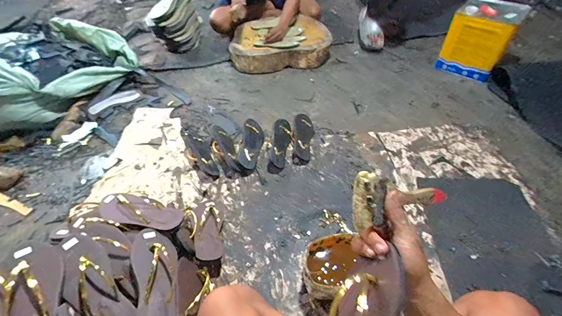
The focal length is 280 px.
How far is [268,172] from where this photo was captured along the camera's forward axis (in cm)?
97.8

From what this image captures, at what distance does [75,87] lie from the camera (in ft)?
4.029

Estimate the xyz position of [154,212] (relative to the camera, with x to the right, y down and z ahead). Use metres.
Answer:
(-0.316, 0.135, 0.703)

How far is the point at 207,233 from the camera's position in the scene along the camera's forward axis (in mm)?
760

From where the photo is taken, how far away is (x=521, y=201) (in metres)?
0.797

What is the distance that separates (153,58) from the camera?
1.580 meters

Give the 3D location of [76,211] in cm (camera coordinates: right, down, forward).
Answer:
(-59.6, 15.6, 81.9)

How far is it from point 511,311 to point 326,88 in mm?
1018

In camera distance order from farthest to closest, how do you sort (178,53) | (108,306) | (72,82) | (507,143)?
(178,53)
(72,82)
(507,143)
(108,306)

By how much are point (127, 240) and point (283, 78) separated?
985 mm

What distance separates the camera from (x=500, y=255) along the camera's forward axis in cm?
71.5

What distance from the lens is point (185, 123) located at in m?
1.183

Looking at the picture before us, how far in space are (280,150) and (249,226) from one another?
28.9cm

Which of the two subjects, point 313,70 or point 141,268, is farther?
point 313,70

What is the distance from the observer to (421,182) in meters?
0.885

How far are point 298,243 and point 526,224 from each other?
610 mm

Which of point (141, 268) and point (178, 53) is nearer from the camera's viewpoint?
point (141, 268)

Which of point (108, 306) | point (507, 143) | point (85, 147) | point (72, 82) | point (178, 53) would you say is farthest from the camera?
point (178, 53)

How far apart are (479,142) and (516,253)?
38.0cm

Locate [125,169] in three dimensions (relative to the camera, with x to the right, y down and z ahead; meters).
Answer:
(-0.563, 0.041, 1.016)

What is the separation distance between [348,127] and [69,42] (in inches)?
52.97

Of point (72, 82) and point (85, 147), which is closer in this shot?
point (85, 147)

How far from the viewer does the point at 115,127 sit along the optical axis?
1176 millimetres
